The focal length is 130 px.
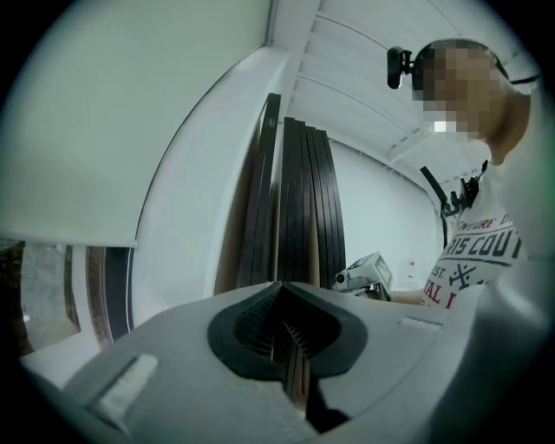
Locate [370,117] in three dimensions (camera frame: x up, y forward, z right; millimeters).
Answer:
(1309, 1188, 1175)

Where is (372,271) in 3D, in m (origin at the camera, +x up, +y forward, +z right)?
(-0.089, 0.191, 0.165)

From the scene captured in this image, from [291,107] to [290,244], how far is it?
180.2 cm

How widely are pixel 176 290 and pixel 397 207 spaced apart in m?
2.583

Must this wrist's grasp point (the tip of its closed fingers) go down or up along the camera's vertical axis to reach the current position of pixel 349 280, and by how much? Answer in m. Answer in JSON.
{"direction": "down", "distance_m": 0.066}

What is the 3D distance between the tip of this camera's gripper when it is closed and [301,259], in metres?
0.383

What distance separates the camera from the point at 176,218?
30.4cm

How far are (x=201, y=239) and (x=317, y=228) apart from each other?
0.405 metres

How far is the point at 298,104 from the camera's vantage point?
4.310ft

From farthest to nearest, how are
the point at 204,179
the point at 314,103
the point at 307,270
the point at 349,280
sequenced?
the point at 314,103
the point at 307,270
the point at 204,179
the point at 349,280

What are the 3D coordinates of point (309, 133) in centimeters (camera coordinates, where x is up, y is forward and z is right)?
(45.0, 58.8, 16.1)

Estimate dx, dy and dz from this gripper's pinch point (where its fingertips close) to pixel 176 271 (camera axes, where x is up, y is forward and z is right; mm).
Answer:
(-83, 175, -277)

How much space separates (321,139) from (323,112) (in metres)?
1.275

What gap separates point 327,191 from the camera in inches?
21.25

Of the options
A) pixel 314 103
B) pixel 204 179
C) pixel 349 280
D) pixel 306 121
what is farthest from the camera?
pixel 306 121

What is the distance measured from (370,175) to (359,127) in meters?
0.712

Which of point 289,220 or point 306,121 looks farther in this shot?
point 306,121

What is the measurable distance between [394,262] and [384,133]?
71.18 inches

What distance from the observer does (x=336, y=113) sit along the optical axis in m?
1.298

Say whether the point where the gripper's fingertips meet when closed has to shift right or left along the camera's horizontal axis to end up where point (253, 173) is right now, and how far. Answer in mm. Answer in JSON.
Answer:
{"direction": "left", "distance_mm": 82}

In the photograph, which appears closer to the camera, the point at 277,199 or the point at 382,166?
the point at 277,199

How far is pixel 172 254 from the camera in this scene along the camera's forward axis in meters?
0.289

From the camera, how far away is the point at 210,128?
1.155 ft

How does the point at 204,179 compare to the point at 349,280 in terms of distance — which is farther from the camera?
the point at 204,179

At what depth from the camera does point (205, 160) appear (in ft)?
1.101

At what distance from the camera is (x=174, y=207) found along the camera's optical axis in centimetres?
30.6

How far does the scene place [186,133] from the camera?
1.104 ft
